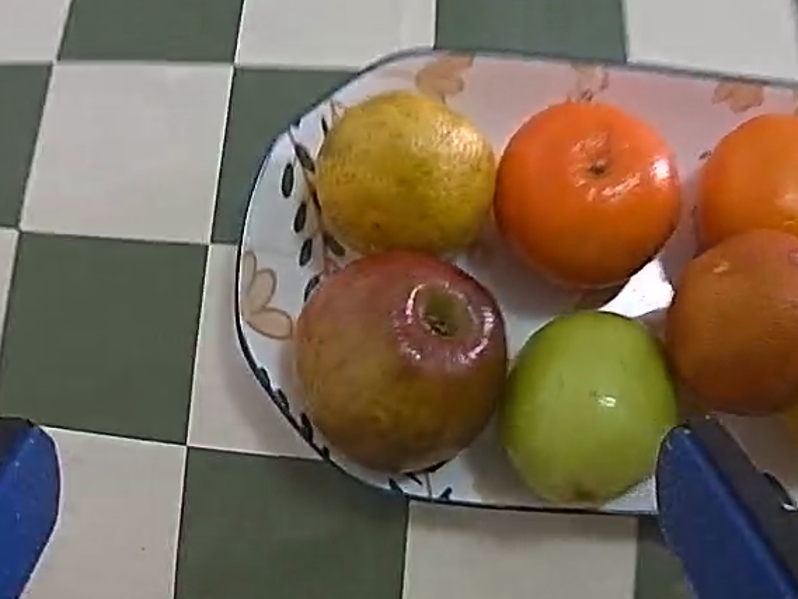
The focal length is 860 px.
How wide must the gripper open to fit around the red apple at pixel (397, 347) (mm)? 61 millimeters
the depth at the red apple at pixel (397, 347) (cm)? 23.1 centimeters
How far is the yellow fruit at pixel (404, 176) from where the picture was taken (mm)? 256 millimeters
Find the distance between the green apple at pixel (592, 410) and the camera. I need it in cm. 22.9 centimeters
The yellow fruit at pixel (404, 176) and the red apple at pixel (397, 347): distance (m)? 0.053 meters
